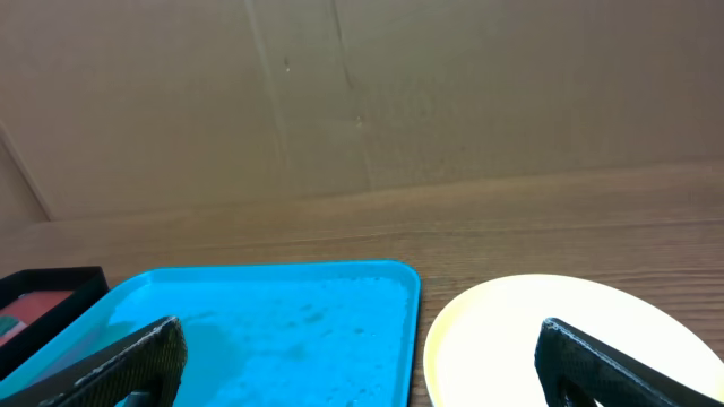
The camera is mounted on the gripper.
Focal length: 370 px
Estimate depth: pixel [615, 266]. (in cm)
The camera is 35.7 cm from pixel [615, 266].
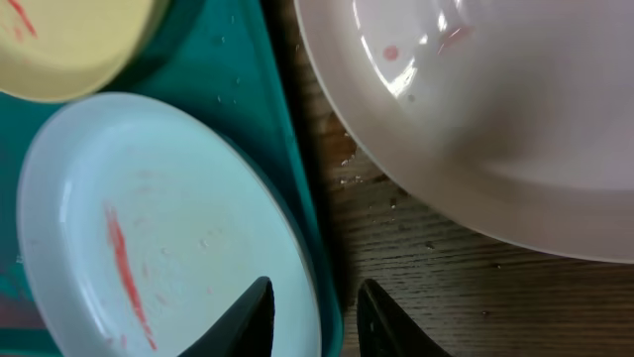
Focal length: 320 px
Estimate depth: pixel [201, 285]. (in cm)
The camera is 16.3 cm from pixel [201, 285].
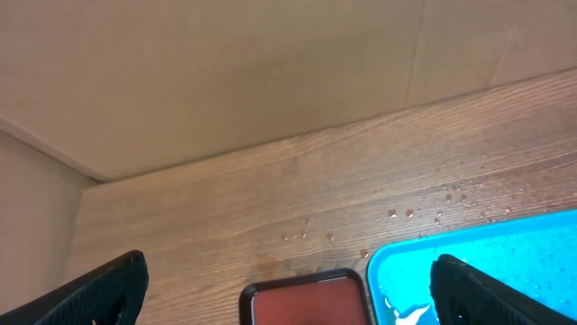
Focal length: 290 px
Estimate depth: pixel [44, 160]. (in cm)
The camera is 59.4 cm from pixel [44, 160].
